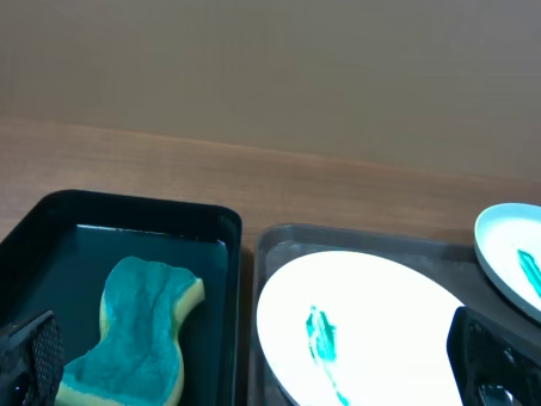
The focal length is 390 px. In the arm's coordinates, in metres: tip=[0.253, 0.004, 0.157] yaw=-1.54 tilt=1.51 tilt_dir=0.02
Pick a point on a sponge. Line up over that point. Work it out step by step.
Sponge: pixel (127, 371)
Spot straight below the gripper: below the image
Offset right in the image: about -0.056 m
Offset up in the image: about 0.078 m
Image right, in the arm's axes = (cos(yaw), sin(yaw)) = (cos(-1.54), sin(-1.54)) = (0.031, -1.000)
Image up, in the arm's axes = (-sin(yaw), cos(yaw)) = (1.000, 0.031)
Move = offset right * image right + offset up * image up = -0.056 * (0.031, -1.000) + 0.078 * (1.000, 0.031) = (0.076, 0.058) m
Target = tip + move = (0.253, 0.004) + (0.076, 0.058) = (0.329, 0.062) m
Distance to move = sqrt(0.076^2 + 0.058^2) = 0.096 m
Already lined up (within 0.02 m)? 0.096 >= 0.02, so no
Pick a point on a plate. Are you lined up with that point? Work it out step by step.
Plate: pixel (355, 315)
Spot straight below the gripper: below the image
Offset right in the image: about 0.109 m
Offset up in the image: about 0.166 m
Image right, in the arm's axes = (cos(yaw), sin(yaw)) = (cos(-1.54), sin(-1.54)) = (0.031, -1.000)
Image up, in the arm's axes = (-sin(yaw), cos(yaw)) = (1.000, 0.031)
Move = offset right * image right + offset up * image up = 0.109 * (0.031, -1.000) + 0.166 * (1.000, 0.031) = (0.169, -0.104) m
Target = tip + move = (0.253, 0.004) + (0.169, -0.104) = (0.422, -0.100) m
Distance to move = sqrt(0.169^2 + (-0.104)^2) = 0.198 m
Lined up (within 0.02 m)? 0.198 >= 0.02, so no
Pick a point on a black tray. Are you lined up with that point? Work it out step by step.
Black tray: pixel (84, 228)
Spot straight below the gripper: below the image
Offset right in the image: about -0.146 m
Offset up in the image: about 0.246 m
Image right, in the arm's axes = (cos(yaw), sin(yaw)) = (cos(-1.54), sin(-1.54)) = (0.031, -1.000)
Image up, in the arm's axes = (-sin(yaw), cos(yaw)) = (1.000, 0.031)
Move = offset right * image right + offset up * image up = -0.146 * (0.031, -1.000) + 0.246 * (1.000, 0.031) = (0.241, 0.154) m
Target = tip + move = (0.253, 0.004) + (0.241, 0.154) = (0.494, 0.158) m
Distance to move = sqrt(0.241^2 + 0.154^2) = 0.286 m
Lined up (within 0.02 m)? 0.286 >= 0.02, so no
